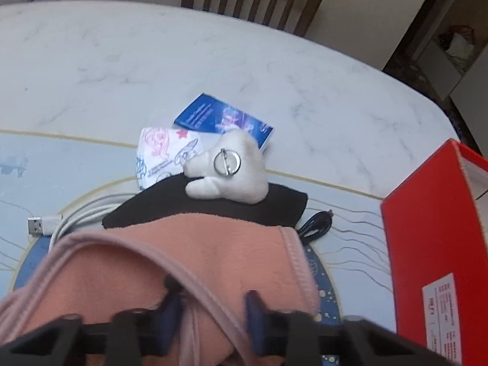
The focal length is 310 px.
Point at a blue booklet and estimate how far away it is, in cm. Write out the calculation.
Position in the image: (217, 115)
Edges: (184, 108), (272, 130)
Size in the image = sqrt((272 - 184)^2 + (130 - 108)^2) = 91 px
Real size: about 7.7 cm
Depth = focal length * real size / size in the image = 310 * 7.7 / 91 = 26.2 cm
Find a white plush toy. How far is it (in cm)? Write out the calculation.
Position in the image: (230, 171)
Edges: (183, 172), (264, 164)
Size in the image = sqrt((264 - 183)^2 + (172 - 164)^2) = 81 px
Real size: about 5.5 cm
Depth = focal length * real size / size in the image = 310 * 5.5 / 81 = 21.0 cm
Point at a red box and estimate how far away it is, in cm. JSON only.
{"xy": [429, 241], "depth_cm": 19.7}
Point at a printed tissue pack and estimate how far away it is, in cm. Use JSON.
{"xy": [158, 154], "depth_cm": 22.9}
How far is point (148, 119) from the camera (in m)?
0.269
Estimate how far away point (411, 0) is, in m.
0.732
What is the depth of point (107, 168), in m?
0.237
